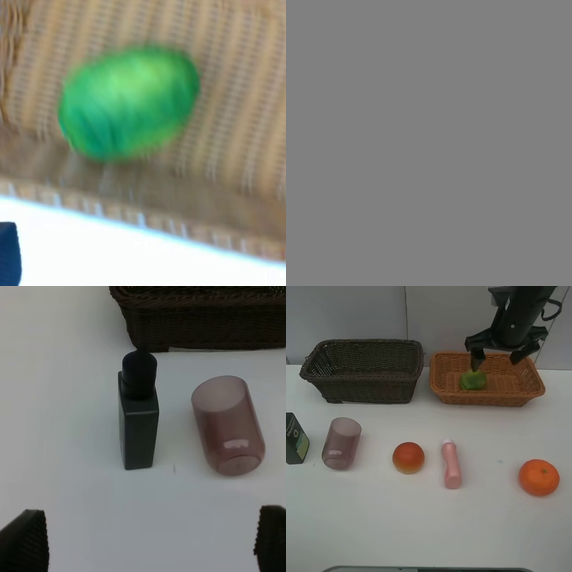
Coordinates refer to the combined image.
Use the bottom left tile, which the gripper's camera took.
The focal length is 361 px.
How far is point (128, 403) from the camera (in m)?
0.326
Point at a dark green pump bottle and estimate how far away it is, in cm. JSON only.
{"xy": [140, 416], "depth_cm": 32.5}
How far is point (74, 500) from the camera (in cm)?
39.0
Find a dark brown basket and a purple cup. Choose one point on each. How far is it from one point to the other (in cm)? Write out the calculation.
Dark brown basket: at (210, 322), depth ~ 48.2 cm
Purple cup: at (229, 426), depth ~ 38.7 cm
Gap across the image ~ 13.8 cm
Depth gap = 48.2 - 38.7 = 9.5 cm
Straight-line distance = sqrt(gap across the image**2 + depth gap**2) = sqrt(13.8**2 + 9.5**2) = 16.8 cm
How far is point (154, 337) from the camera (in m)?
0.504
